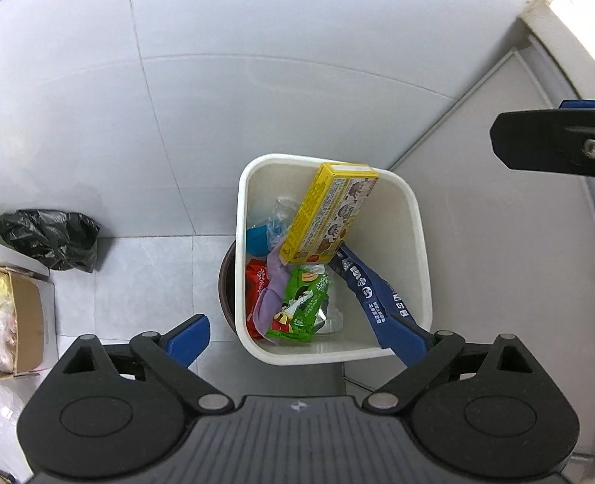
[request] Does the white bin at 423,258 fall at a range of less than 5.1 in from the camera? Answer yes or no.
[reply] no
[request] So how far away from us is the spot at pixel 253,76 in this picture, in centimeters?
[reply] Estimated at 23.1 cm.
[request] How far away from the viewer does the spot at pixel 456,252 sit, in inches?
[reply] Close to 11.5 in.
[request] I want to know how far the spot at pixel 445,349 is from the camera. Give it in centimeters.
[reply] Roughly 7.9 cm from the viewpoint.
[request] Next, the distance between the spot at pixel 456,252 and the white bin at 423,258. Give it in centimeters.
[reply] That's roughly 4.3 cm.
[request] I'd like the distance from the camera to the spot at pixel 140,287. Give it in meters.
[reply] Roughly 0.655 m from the viewpoint.
